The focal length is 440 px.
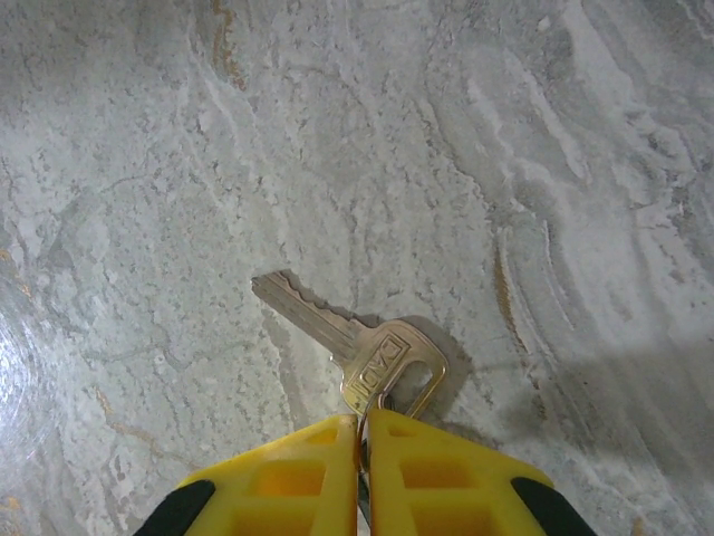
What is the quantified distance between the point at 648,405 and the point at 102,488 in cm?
14.6

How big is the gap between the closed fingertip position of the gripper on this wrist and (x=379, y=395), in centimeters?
1.3

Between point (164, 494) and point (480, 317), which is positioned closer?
point (480, 317)

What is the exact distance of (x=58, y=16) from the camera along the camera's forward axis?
128mm

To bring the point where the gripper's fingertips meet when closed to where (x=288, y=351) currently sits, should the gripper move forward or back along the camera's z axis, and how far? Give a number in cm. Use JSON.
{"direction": "forward", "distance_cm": 1.8}

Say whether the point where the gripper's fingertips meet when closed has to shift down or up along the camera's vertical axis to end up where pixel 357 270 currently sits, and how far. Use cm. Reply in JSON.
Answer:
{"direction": "up", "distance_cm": 3.5}

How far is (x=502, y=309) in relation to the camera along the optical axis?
0.320 ft

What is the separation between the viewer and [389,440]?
77 mm

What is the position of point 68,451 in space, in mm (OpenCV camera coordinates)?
(-88, 56, 131)

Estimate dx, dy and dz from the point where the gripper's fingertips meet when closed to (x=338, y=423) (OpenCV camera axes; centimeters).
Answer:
(-0.5, -0.5, -0.9)

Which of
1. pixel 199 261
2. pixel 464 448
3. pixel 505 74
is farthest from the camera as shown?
pixel 199 261

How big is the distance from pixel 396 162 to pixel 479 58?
29 millimetres

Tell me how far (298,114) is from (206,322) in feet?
0.196

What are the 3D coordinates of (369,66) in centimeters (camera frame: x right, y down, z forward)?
(0.3, -4.9, 10.4)

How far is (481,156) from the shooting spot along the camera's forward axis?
9.8 centimetres

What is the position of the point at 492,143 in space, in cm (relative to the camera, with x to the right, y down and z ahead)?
(3.0, -2.8, 9.7)

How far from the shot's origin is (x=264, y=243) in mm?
112

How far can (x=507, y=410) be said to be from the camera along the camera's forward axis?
98mm

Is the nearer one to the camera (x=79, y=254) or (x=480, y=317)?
(x=480, y=317)

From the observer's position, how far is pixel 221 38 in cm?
11.4

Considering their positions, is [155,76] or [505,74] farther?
[155,76]

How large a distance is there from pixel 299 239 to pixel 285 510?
6.5cm

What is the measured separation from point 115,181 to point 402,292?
0.289ft

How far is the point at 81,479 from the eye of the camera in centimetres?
13.0

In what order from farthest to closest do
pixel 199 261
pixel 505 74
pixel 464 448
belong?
pixel 199 261 → pixel 505 74 → pixel 464 448

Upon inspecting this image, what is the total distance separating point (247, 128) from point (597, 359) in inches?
3.92

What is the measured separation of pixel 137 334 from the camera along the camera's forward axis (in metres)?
0.123
